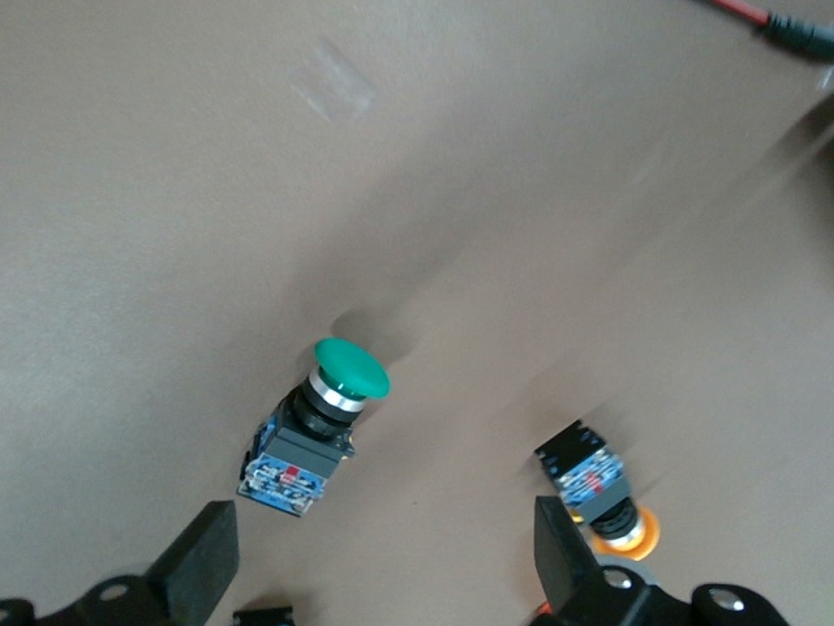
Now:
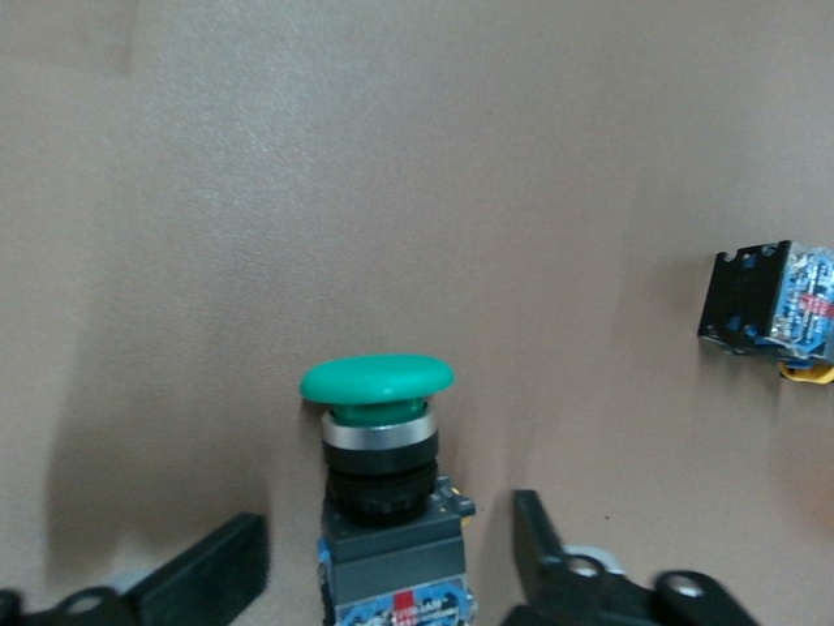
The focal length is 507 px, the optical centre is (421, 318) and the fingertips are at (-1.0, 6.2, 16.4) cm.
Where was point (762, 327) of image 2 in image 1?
[558, 473]
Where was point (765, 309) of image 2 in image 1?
[568, 465]
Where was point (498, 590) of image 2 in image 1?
[336, 496]
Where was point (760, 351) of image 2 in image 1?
[552, 483]
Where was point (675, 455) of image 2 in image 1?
[474, 500]
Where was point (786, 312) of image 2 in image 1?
[574, 475]
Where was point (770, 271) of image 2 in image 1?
[586, 450]
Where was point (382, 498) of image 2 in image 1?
[314, 422]
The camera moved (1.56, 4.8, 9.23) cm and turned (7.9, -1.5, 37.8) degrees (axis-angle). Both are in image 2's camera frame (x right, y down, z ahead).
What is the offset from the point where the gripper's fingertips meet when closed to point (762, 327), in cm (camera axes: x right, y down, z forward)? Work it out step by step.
Match in image 1: (558, 473)
Lens distortion: small
With the camera's turn undone = (558, 473) rotated by (-7.9, 1.5, -37.8) degrees = (670, 420)
Shift in y = 420 - 327 = 93 px
Pixels from centre = 420 - 318 = 102 px
Depth = (focal length * move down - pixels from centre * move ahead) / shift = (507 * 4.8 - 102 * 9.23) / 93 = (2433.6 - 941.46) / 93 = 1492.14 / 93 = 16.0 cm
Right of the camera = (x - centre x) * depth / focal length = (762 - 421) * 16.0 / 507 = 10.8 cm
Down from the camera = (y - centre y) * depth / focal length = (327 - 318) * 16.0 / 507 = 0.3 cm
Offset = (right, down, depth) - fingertips = (10.8, 0.3, 16.0) - (-1.0, 6.2, 16.4) = (11.8, -5.9, -0.4) cm
Between the fingers? no
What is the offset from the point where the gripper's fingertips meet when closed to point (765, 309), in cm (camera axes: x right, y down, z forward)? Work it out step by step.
Match in image 1: (568, 465)
Lens distortion: small
With the camera's turn undone = (568, 465) rotated by (-7.9, 1.5, -37.8) degrees = (672, 407)
Shift in y = 407 - 309 = 98 px
Pixels from centre = 407 - 318 = 89 px
Depth = (focal length * move down - pixels from centre * move ahead) / shift = (507 * 4.8 - 89 * 9.23) / 98 = (2433.6 - 821.47) / 98 = 1612.13 / 98 = 16.5 cm
Right of the camera: about 11.4 cm
Down from the camera: about -0.3 cm
Offset = (right, down, depth) - fingertips = (11.4, -0.3, 16.5) - (-1.0, 6.2, 16.4) = (12.4, -6.5, 0.1) cm
Between the fingers? no
